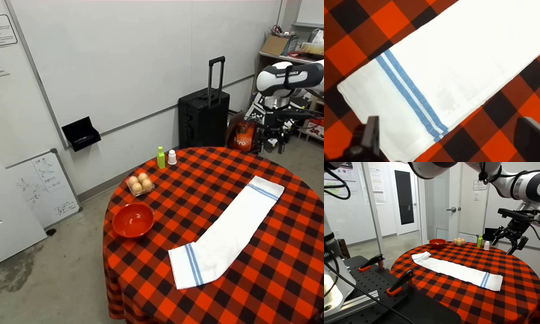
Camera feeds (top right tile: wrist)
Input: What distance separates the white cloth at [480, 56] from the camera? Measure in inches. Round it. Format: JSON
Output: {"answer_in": 15}
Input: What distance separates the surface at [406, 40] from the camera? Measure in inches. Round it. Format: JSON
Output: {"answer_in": 14}
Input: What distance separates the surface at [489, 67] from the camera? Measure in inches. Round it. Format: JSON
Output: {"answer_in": 15}
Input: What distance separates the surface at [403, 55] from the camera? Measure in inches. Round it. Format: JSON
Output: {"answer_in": 13}
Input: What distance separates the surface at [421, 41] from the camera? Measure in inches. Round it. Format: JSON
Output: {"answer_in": 14}
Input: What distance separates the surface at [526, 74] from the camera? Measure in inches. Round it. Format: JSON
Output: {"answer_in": 15}
